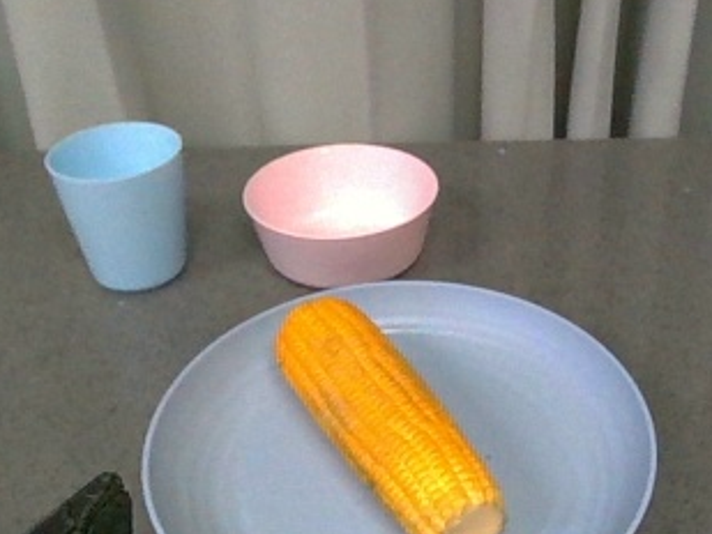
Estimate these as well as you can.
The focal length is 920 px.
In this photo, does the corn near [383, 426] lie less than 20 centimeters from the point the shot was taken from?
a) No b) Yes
a) No
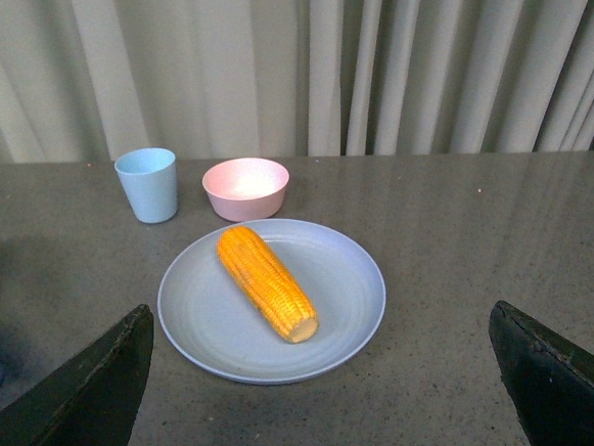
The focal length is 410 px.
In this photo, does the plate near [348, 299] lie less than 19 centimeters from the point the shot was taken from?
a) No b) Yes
a) No
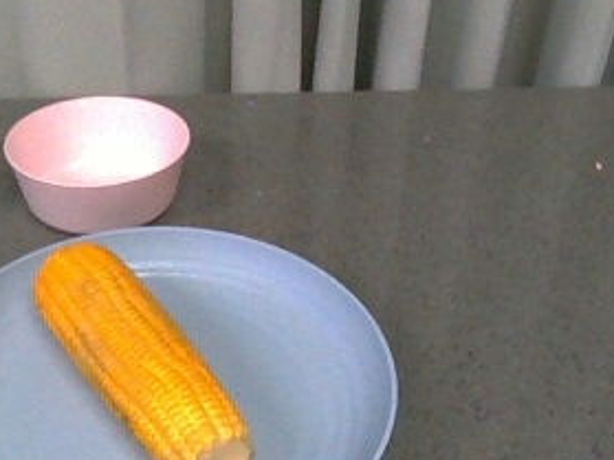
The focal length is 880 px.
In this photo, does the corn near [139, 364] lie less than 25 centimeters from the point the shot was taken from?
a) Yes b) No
b) No
